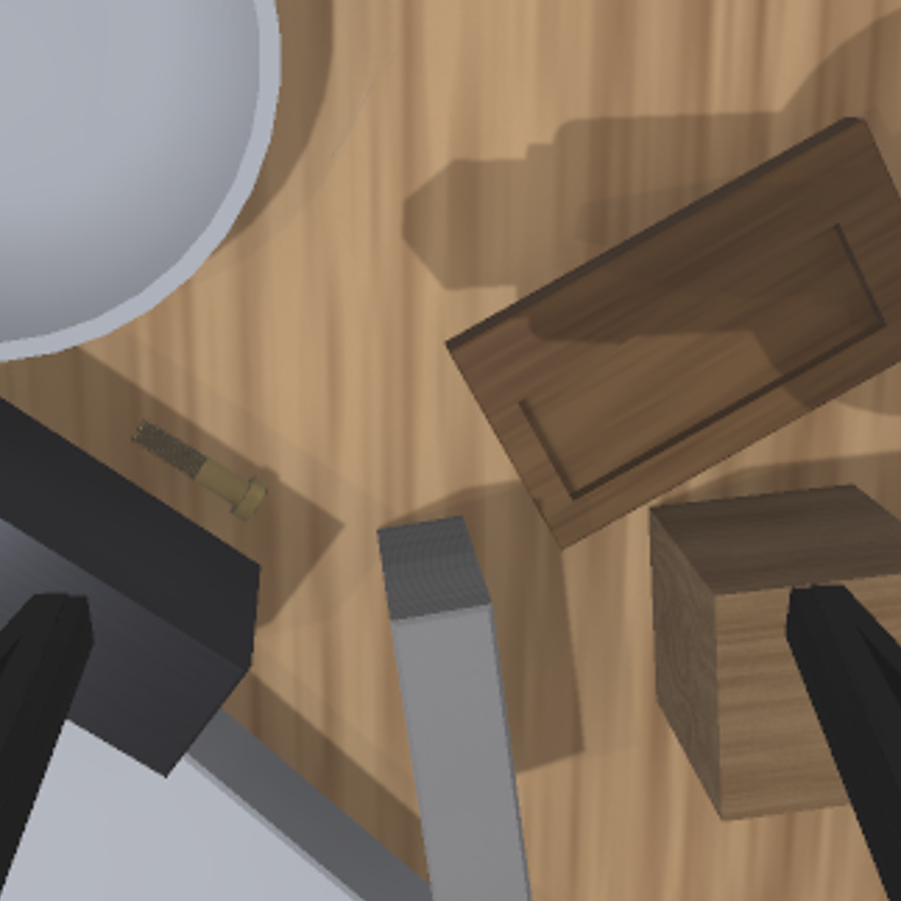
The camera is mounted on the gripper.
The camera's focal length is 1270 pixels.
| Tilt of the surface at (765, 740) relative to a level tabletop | 0 degrees |
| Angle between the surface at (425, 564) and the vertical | 0 degrees |
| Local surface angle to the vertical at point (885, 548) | 0 degrees |
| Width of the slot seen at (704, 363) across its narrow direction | 2 centimetres |
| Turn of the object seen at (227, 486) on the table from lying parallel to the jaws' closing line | 36 degrees |
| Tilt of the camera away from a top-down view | 19 degrees |
